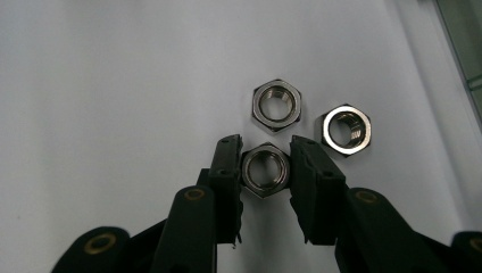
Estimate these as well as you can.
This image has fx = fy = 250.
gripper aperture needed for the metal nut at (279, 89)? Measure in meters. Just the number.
0.02
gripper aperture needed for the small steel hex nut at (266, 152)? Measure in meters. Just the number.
0.02
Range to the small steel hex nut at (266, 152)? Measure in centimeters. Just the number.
9
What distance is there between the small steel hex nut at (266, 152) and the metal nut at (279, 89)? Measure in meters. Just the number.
0.03
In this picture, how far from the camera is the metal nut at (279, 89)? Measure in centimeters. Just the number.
11
